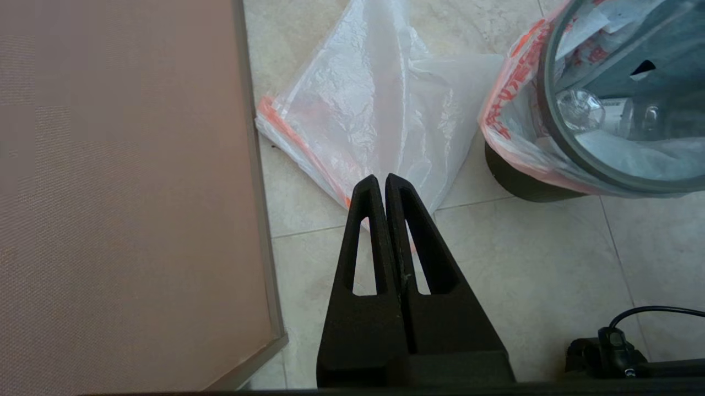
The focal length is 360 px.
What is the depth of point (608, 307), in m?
0.611
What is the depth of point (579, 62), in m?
0.476
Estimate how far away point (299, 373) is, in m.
0.614
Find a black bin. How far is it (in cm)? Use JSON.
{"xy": [518, 184], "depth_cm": 60.5}
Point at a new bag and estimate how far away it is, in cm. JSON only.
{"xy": [374, 110], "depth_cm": 65.1}
